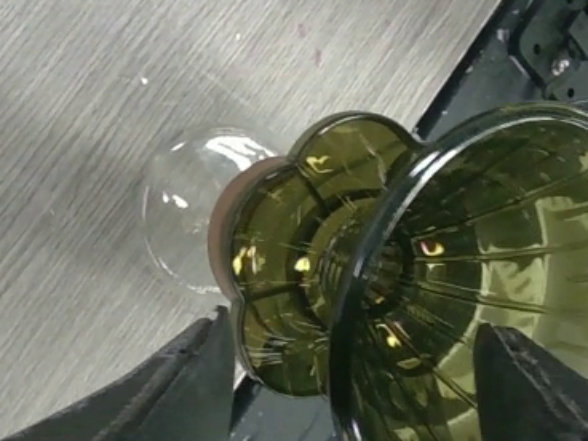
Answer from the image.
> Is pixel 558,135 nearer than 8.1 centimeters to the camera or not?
No.
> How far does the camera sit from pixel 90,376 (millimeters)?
330 millimeters.
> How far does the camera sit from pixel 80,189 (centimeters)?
31.6 centimeters from the camera.
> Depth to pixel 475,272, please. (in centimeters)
It's roughly 19.5 centimeters from the lens.
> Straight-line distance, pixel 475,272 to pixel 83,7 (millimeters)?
Roughly 207 millimeters in a straight line.
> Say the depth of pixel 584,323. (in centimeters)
18.3 centimeters, roughly.
